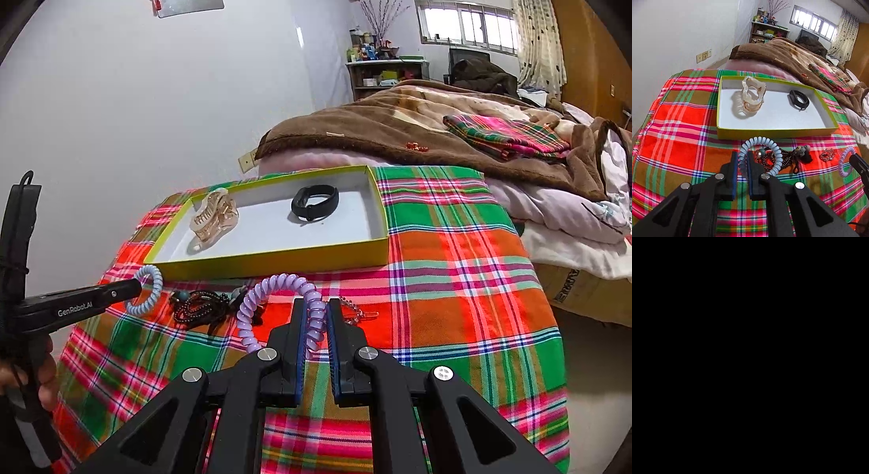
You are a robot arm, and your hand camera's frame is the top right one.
Q: Estimate the camera's range to the plaid cloth at pixel (x=674, y=118).
A: Depth: 17.9 cm.
Q: I need to know which of pixel (x=753, y=196) and pixel (x=658, y=65) is farther from the camera.
A: pixel (x=658, y=65)
Q: What is the depth value of the little bear charm at pixel (x=802, y=150)?
A: It's about 17.5 cm away.
